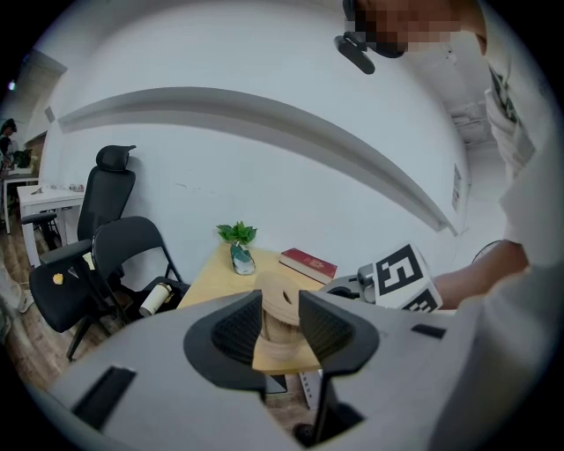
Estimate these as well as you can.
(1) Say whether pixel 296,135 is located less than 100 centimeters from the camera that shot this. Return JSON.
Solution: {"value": true}
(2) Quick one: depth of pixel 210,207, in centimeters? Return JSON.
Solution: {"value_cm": 68.7}
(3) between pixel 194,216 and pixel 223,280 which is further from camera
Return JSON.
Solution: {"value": "pixel 194,216"}
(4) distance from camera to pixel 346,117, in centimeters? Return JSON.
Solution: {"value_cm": 54.2}
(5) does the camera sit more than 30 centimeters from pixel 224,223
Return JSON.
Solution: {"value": true}
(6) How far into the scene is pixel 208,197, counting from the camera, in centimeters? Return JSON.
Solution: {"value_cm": 67.5}
